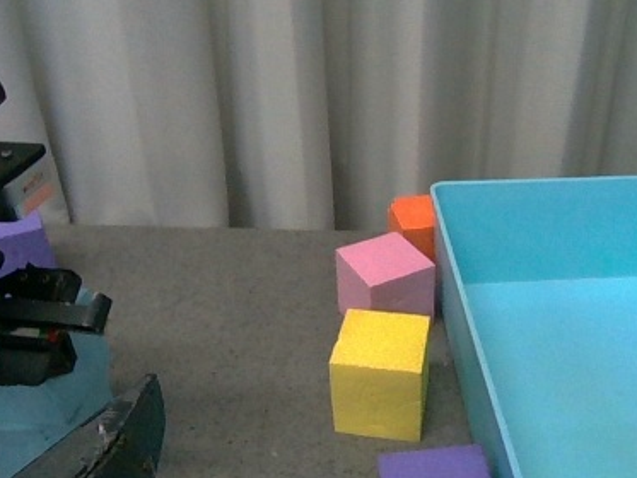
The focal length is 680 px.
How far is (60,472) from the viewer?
7.9 centimetres

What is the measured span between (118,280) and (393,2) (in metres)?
0.361

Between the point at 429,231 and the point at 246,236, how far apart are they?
209mm

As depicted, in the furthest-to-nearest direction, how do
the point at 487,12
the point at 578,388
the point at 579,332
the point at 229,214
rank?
1. the point at 229,214
2. the point at 487,12
3. the point at 579,332
4. the point at 578,388

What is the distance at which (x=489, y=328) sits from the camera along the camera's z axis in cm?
55.1

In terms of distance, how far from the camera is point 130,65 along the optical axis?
0.635m

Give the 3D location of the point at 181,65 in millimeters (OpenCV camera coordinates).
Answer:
(-126, -161, 641)

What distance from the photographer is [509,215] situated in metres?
0.581

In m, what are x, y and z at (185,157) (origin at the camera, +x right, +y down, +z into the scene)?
(-0.131, -0.081, 0.688)

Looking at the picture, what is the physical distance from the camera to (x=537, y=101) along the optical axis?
2.094ft

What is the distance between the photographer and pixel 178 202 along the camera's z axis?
71.3 cm

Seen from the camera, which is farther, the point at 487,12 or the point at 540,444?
the point at 487,12

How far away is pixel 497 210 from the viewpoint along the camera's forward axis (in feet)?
1.901

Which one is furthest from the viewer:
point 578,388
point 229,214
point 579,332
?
point 229,214

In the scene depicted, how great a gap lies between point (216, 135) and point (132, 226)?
13.8 centimetres

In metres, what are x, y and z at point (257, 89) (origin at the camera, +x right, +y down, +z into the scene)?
(-0.058, -0.143, 0.657)

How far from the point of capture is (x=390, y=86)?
66.4 cm

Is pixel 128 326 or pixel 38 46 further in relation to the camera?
pixel 38 46

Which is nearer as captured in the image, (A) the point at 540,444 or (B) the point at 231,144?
(A) the point at 540,444

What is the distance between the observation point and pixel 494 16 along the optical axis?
0.642 m

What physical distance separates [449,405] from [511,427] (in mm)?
46

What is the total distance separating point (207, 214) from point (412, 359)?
0.360 m

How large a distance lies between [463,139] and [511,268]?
0.166m
